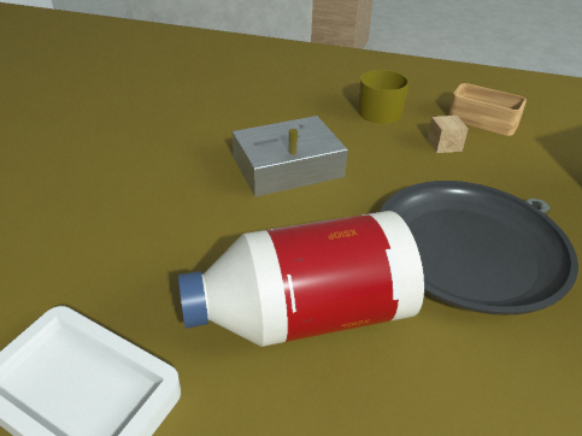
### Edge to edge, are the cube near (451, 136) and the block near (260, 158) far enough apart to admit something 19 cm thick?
No.

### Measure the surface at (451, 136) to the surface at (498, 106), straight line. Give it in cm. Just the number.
7

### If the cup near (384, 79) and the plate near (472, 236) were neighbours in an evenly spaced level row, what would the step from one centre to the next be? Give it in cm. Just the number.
21

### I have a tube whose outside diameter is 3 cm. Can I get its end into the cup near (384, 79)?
Yes.

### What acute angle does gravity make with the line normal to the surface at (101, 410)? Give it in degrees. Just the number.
0

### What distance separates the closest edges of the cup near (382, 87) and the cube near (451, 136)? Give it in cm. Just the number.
4

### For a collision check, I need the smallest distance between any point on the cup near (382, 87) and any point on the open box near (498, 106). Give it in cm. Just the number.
5

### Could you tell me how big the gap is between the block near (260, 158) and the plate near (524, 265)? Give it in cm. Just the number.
5

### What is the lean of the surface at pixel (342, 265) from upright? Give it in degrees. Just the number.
56

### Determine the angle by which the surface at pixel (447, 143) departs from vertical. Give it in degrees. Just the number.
0

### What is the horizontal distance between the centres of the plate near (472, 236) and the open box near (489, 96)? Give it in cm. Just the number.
21

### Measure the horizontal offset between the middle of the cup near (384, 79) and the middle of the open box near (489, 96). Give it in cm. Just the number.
10

